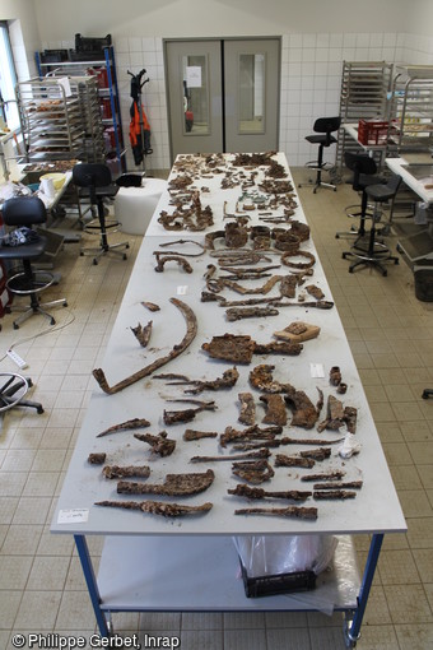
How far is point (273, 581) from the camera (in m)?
2.377
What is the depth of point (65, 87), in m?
6.922
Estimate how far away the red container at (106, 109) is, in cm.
858.6
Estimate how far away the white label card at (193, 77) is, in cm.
909.4
